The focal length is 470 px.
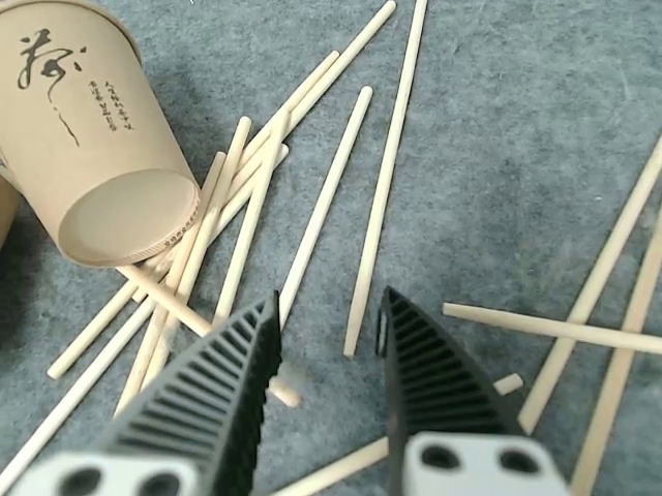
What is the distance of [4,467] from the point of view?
17.6 cm

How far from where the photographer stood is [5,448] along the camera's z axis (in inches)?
7.02

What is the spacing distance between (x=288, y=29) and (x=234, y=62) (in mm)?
34

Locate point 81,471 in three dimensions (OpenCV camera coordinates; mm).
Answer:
(-37, 34, 71)

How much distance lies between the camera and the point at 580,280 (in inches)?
6.98

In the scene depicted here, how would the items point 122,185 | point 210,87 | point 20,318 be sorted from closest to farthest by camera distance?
point 122,185, point 20,318, point 210,87

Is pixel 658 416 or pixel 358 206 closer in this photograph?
pixel 658 416

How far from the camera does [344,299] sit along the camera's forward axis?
185 mm

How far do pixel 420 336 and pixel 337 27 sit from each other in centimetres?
19.2

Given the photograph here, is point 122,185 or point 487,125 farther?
point 487,125

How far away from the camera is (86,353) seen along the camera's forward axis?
0.621ft

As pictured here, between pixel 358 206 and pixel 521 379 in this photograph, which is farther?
pixel 358 206

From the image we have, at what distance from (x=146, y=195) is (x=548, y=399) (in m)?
0.158

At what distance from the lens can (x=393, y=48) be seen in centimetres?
23.4

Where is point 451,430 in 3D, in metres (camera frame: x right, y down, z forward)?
(0.021, 0.031, 0.081)

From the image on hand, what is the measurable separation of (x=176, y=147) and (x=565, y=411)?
0.556ft

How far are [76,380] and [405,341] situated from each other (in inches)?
5.70

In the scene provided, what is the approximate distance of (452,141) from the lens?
0.208 meters

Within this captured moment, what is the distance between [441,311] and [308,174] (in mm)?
84

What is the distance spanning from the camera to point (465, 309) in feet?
0.569

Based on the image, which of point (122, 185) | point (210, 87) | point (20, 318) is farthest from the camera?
point (210, 87)

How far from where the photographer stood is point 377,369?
0.569 feet

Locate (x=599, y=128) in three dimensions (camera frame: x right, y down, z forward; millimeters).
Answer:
(116, -52, 202)
